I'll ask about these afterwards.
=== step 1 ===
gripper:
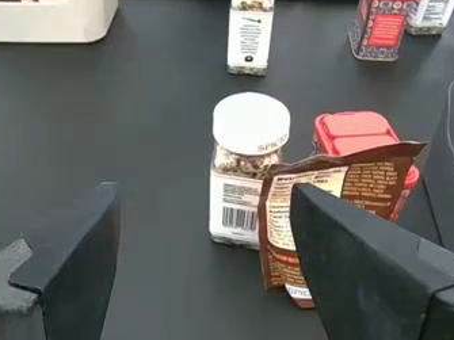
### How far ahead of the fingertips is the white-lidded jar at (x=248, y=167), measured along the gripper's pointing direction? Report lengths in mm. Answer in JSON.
{"result_mm": 141}

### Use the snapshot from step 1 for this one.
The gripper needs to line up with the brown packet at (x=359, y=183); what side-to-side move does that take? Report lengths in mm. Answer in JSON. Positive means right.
{"right_mm": 94}

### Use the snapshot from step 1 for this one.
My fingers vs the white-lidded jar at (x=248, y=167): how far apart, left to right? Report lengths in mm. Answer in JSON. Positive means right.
{"right_mm": 40}

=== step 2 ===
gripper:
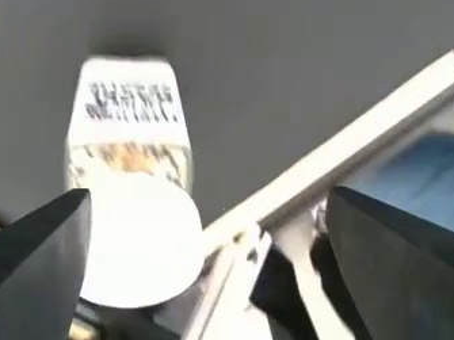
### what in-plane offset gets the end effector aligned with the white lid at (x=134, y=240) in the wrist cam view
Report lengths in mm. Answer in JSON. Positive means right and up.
{"right_mm": -19, "up_mm": -19}

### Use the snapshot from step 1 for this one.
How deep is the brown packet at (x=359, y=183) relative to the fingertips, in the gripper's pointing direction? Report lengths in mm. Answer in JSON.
{"result_mm": 114}

